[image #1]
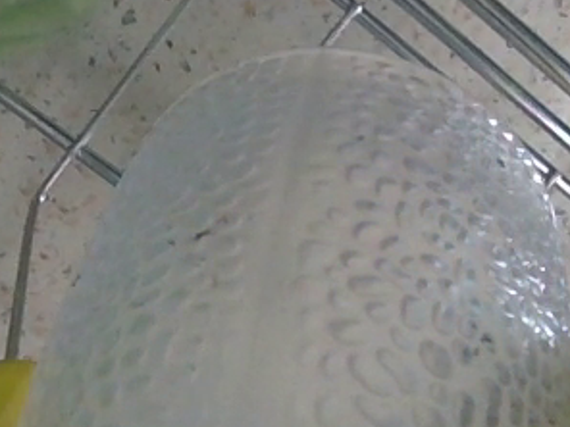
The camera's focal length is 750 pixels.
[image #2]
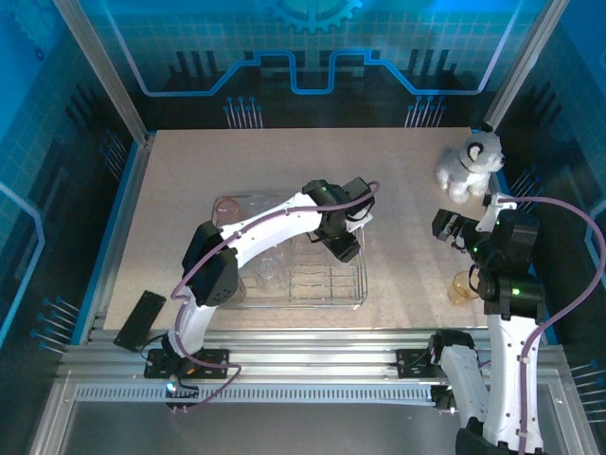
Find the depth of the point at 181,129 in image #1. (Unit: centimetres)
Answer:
8.7 cm
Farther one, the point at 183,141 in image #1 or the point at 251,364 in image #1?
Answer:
the point at 183,141 in image #1
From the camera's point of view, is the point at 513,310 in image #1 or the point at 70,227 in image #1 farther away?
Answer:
the point at 70,227 in image #1
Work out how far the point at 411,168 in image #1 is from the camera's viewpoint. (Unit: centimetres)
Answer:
7.9 cm
